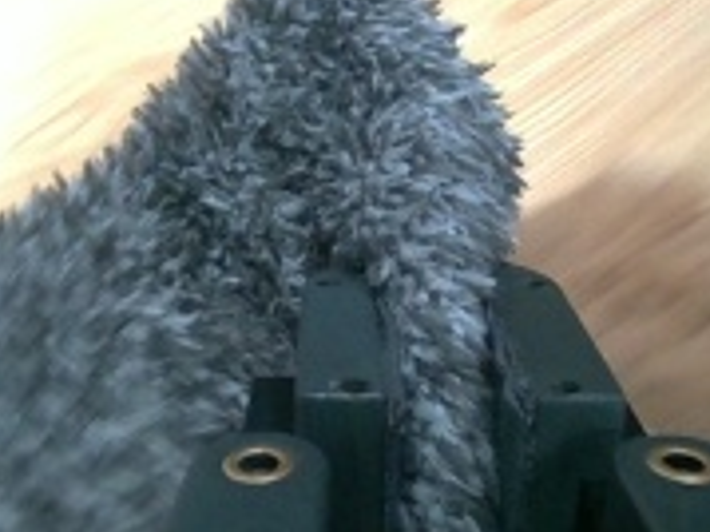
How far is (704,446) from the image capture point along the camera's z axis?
7.7 cm

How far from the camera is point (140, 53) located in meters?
0.277

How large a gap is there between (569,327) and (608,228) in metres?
0.176

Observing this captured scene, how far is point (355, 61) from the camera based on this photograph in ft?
0.474

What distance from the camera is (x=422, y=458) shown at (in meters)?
0.092

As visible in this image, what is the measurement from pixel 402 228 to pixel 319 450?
44mm

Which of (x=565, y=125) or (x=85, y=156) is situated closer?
(x=85, y=156)

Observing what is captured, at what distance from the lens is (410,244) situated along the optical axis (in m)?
0.112

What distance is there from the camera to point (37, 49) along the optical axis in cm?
27.2

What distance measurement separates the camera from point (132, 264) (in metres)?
0.185

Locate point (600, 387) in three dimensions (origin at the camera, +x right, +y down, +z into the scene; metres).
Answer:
(0.024, 0.012, 0.083)

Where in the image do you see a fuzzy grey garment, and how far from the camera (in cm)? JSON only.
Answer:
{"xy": [21, 391], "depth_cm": 17.9}

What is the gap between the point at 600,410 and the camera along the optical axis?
0.082m

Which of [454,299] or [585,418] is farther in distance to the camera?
[454,299]

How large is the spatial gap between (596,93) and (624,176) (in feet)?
0.123

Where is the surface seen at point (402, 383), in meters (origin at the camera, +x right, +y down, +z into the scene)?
(0.005, 0.013, 0.097)

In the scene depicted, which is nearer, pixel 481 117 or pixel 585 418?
pixel 585 418
